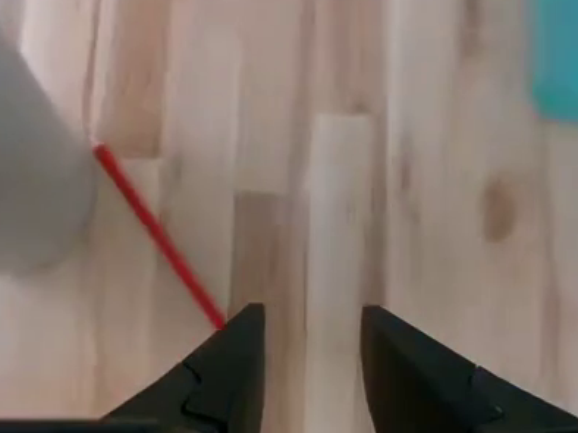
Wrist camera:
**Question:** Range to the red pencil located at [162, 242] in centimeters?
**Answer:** 26.8 cm

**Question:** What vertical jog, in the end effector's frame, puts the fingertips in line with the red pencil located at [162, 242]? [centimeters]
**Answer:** down by 3.4 cm

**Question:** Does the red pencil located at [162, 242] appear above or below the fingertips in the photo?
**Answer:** above

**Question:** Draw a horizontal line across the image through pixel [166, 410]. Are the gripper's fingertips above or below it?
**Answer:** above

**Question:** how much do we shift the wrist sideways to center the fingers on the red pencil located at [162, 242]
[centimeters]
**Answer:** left by 7.6 cm

